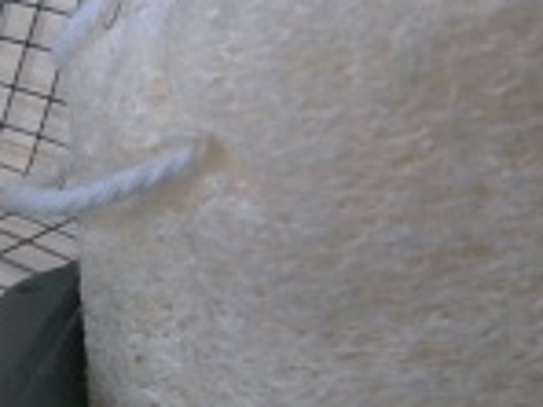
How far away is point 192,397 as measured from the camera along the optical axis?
0.073 metres

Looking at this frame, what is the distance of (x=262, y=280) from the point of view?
0.234 ft

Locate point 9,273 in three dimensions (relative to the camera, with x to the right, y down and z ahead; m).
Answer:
(-0.087, 0.023, 0.264)

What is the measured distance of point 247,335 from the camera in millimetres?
72

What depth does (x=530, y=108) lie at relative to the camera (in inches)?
2.77

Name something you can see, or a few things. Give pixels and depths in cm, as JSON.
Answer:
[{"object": "cream loofah sponge", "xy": [372, 339], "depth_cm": 7.1}]

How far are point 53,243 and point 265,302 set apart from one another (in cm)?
19.8

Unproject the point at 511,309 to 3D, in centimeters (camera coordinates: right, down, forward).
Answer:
(2.2, 1.0, 7.1)

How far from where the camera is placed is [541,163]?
0.232 ft

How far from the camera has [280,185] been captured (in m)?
0.071

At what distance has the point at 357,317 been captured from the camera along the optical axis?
0.232 ft

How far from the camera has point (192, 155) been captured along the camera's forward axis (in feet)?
0.237

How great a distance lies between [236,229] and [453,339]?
0.071 feet

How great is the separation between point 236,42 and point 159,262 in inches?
0.83
